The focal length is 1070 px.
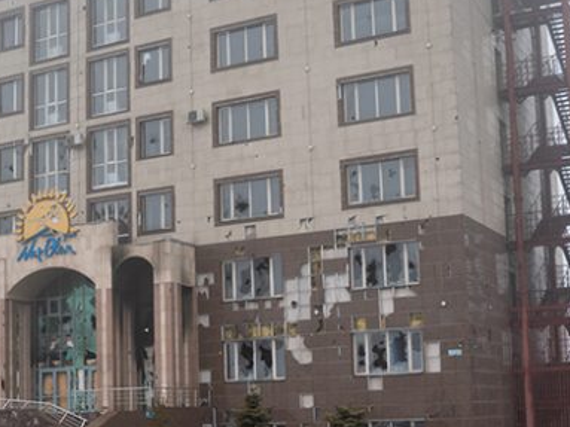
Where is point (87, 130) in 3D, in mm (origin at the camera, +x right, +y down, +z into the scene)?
(-8274, -3482, 44663)

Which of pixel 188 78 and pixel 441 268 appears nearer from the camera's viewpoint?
pixel 441 268

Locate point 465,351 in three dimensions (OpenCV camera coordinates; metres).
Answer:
(5.92, 4.58, 35.75)

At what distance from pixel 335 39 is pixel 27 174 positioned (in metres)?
15.0

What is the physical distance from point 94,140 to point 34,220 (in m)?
4.99

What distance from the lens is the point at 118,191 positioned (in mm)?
43353

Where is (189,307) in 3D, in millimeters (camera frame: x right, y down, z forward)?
(-3593, 3532, 40196)

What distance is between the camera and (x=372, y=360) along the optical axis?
36.8 meters

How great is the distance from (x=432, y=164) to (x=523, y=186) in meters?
7.18

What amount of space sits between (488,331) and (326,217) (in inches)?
271

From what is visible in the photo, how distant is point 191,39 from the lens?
43.0 m

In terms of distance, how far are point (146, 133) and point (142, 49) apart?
3.54 metres

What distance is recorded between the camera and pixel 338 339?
37.3m

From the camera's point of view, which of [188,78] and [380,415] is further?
[188,78]

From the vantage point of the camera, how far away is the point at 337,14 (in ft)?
132

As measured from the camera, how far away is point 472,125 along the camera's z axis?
128 ft

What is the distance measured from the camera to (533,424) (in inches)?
1545

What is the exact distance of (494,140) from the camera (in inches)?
1638

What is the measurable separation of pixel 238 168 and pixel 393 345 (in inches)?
363

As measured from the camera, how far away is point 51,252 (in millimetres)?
40757
